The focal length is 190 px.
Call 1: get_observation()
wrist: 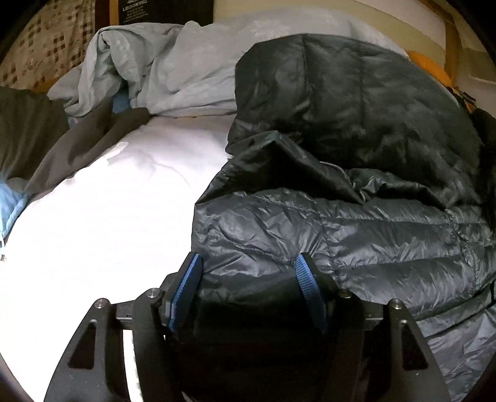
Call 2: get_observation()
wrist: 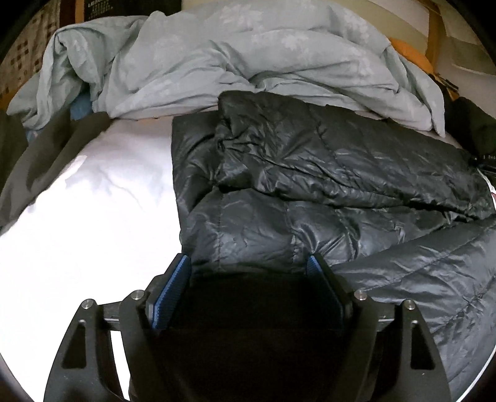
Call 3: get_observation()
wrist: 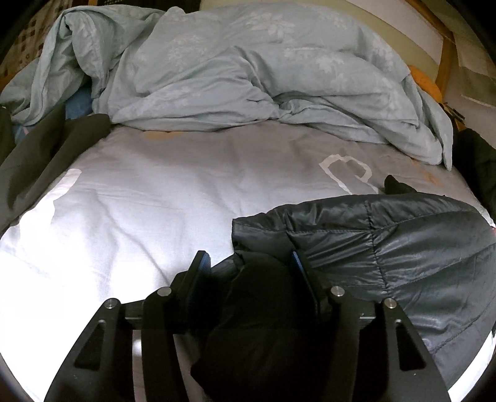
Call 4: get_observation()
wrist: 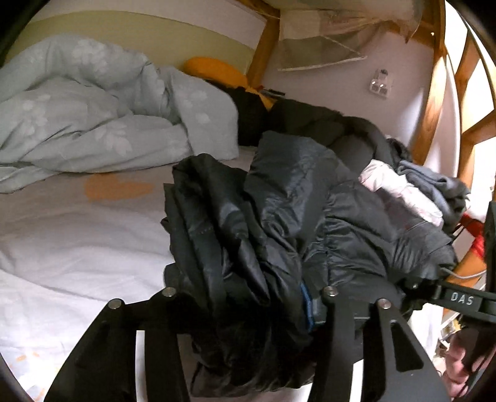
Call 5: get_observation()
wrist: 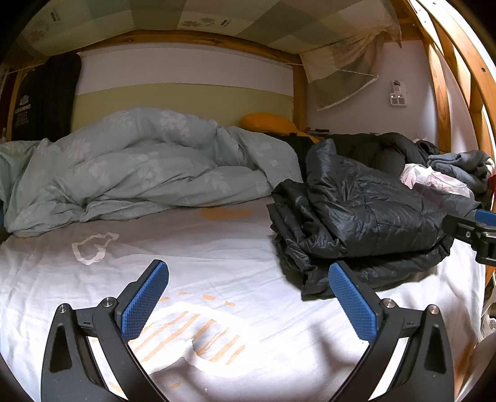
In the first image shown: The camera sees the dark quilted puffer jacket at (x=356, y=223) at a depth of 12.6 centimeters.
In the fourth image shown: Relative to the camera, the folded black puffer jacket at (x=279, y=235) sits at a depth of 10.9 centimeters.
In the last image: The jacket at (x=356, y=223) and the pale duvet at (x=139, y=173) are 45.7 centimeters apart.
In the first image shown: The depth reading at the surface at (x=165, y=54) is 36.9 centimeters.
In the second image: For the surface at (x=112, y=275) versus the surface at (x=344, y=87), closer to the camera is the surface at (x=112, y=275).
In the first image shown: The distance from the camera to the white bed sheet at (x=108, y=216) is 15.2 centimeters.
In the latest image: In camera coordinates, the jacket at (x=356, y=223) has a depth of 15.9 centimeters.
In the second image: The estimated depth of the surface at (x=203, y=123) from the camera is 15.8 centimeters.
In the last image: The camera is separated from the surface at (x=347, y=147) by 68.3 centimeters.
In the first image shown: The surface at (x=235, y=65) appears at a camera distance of 31.1 centimeters.
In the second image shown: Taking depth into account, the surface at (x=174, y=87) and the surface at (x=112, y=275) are 29.0 centimeters apart.
